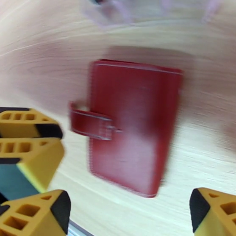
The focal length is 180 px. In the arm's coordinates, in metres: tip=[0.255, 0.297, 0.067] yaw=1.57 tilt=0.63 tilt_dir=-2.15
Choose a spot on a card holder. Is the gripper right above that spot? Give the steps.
Card holder: at (134, 122)
Spot straight below the gripper: (163, 167)
Error right in the image ≈ -0.022 m
Error up in the image ≈ 0.033 m
Image right, in the arm's axes = (cos(yaw), sin(yaw)) = (cos(1.57), sin(1.57)) = (0.001, 1.000)
Image up, in the arm's axes = (-sin(yaw), cos(yaw)) = (-1.000, 0.001)
Move = error right × image right + error up × image up = -0.022 × (0.001, 1.000) + 0.033 × (-1.000, 0.001) = (-0.033, -0.022) m
Target = tip + move = (0.255, 0.297) + (-0.033, -0.022) = (0.222, 0.275) m
Distance to move = √((-0.033)² + (-0.022)²) = 0.040 m
Lined up (within 0.02 m)? 0.040 ≥ 0.02, so no
